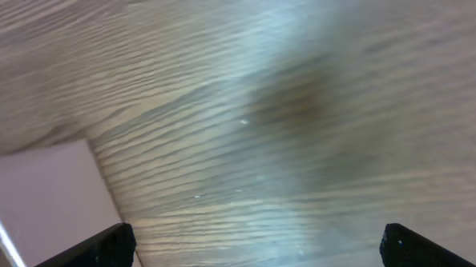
How distant is the container at [48, 203] from the gripper fingertips in centimetres? Answer: 19.9 cm.
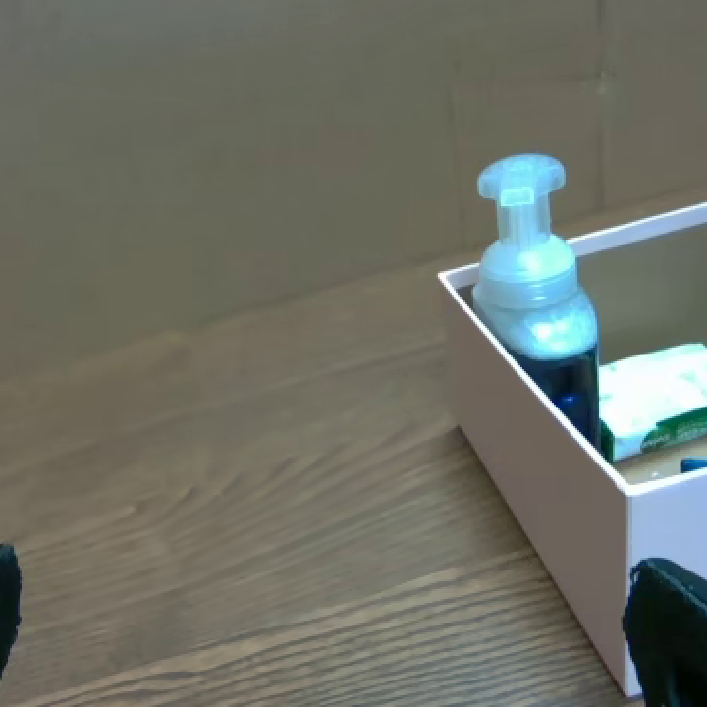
How distant is the pump bottle at [537, 295] from the gripper fingertips in centimetres? Answer: 21.2 cm.
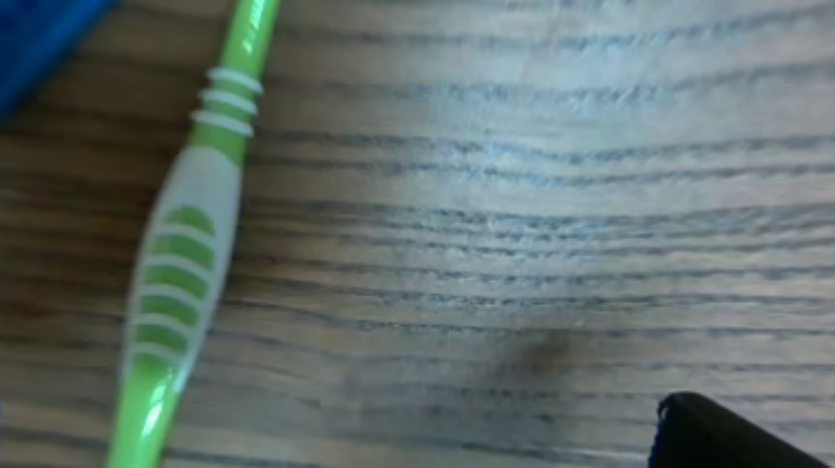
How distant is the green toothbrush at [193, 239] from the gripper fingertips in centimetres? Answer: 3.2 cm.
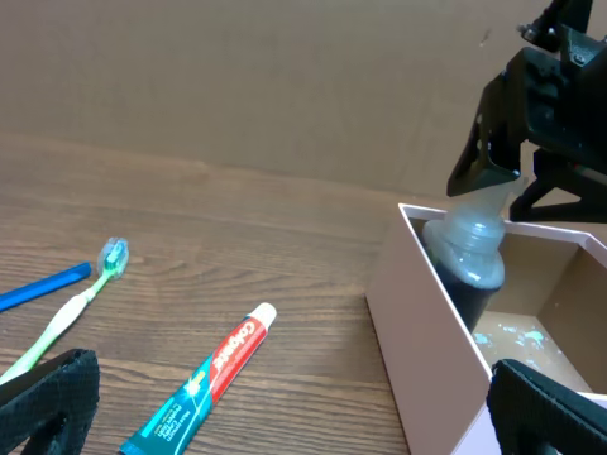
How distant is the dark bottle at [471, 264] from the gripper fingertips in centimetres? Answer: 22.1 cm.
